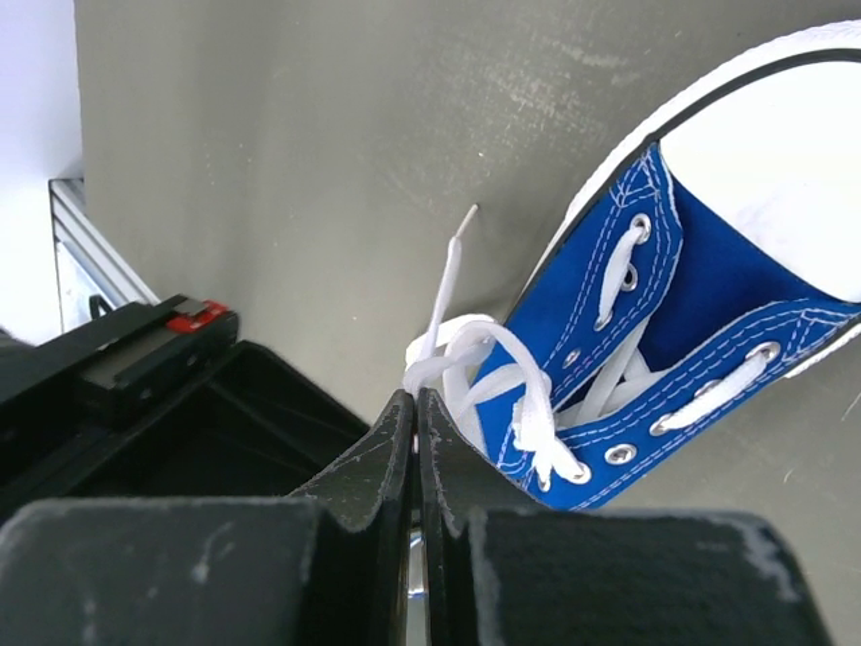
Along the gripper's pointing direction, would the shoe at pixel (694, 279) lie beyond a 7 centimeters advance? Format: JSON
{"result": false}
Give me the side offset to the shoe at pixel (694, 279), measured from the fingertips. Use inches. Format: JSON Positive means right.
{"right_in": 3}
